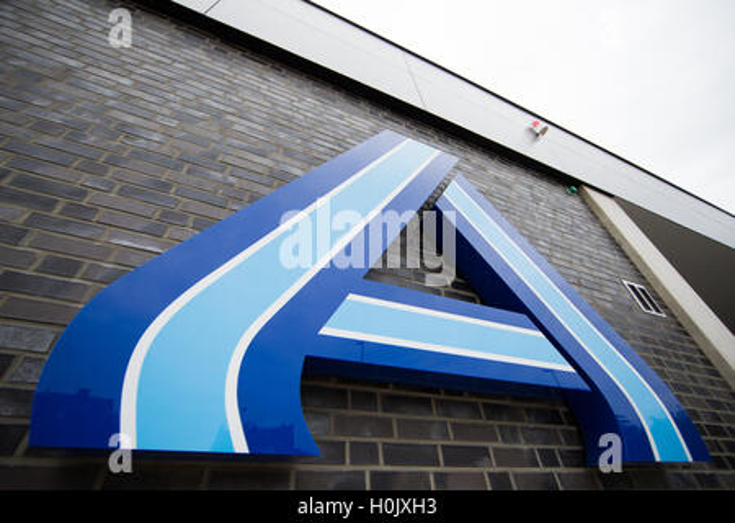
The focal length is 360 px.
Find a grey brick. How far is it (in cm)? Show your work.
Pixel: (155, 478)
Edges: (103, 482), (203, 476)
Span in pixels = √((203 − 103)² + (482 − 476)²) = 100 px
Real span ≈ 20.3 cm
Depth = focal length × real span / span in pixels = 360 × 20.3 / 100 = 73.1 cm
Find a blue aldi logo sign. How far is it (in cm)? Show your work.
Pixel: (330, 317)
Edges: (66, 332), (600, 317)
Span in pixels = √((600 − 66)² + (332 − 317)²) = 534 px
Real span ≈ 150.6 cm
Depth = focal length × real span / span in pixels = 360 × 150.6 / 534 = 101.5 cm
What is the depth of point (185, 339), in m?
0.800
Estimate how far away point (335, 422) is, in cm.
95.1
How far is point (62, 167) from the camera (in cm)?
107.7
